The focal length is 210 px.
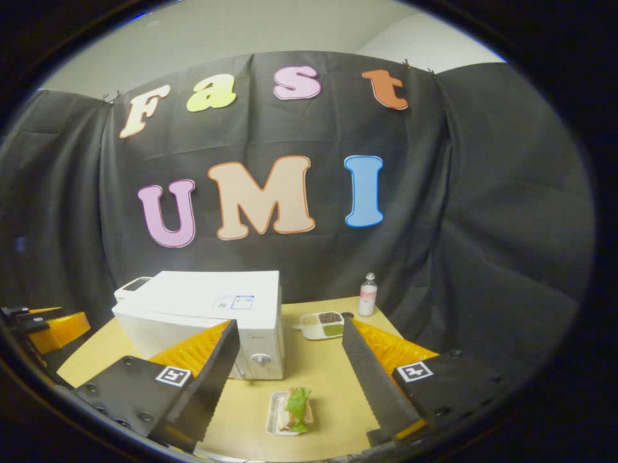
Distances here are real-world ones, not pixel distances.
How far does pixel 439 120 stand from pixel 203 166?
1.056 m

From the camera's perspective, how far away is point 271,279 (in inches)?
22.02

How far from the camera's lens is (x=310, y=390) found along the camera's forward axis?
0.367 meters

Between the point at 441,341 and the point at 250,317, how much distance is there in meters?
0.926

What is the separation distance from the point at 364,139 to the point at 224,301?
0.774 meters

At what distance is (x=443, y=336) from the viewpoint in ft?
2.281

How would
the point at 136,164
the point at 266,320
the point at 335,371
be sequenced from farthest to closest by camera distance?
1. the point at 136,164
2. the point at 335,371
3. the point at 266,320

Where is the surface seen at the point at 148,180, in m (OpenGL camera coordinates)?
(-0.647, 0.247, -0.629)

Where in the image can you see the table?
[326, 386]

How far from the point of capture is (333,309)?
2.473 feet

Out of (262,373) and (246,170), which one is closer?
(262,373)

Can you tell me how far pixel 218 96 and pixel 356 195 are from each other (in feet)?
2.393

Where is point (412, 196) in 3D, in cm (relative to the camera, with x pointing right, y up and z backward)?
(42.6, 16.3, -76.1)

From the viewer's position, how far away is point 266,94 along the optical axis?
2.083 feet

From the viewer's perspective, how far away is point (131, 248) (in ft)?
2.205

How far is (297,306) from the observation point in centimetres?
79.3

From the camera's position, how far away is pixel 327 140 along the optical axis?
693 mm

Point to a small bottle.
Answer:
(367, 294)

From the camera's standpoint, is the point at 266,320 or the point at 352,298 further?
the point at 352,298
